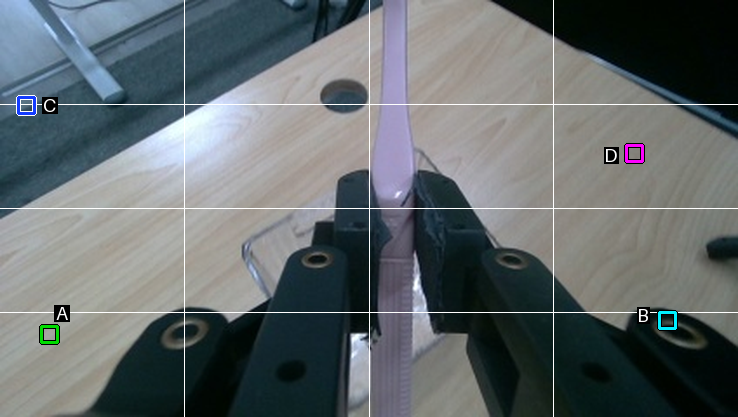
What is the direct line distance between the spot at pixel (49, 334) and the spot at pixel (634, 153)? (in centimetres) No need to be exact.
About 51cm.

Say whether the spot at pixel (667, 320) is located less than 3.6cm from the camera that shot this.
no

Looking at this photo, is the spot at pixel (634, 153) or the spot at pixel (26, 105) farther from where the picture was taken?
That's the spot at pixel (26, 105).

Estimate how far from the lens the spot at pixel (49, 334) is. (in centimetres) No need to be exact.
Its depth is about 27cm.

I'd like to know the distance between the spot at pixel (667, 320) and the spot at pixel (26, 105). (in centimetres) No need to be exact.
My estimate is 161cm.

